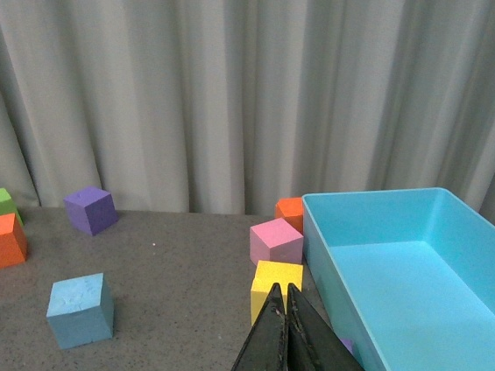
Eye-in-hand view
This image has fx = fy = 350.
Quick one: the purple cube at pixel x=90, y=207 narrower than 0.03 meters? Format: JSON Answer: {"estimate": false}
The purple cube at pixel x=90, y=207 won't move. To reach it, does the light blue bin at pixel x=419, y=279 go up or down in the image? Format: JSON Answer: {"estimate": "up"}
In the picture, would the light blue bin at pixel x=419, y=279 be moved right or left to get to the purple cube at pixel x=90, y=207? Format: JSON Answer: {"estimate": "left"}
